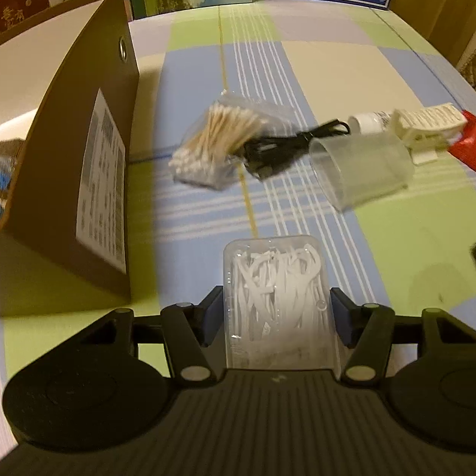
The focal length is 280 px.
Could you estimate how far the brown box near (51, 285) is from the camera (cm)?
I'd say 9.7 cm.

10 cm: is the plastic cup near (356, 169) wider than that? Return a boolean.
False

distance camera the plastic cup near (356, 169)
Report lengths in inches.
Roughly 7.6 in from the viewpoint.

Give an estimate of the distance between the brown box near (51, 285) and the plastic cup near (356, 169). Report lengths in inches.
I get 7.9 in.

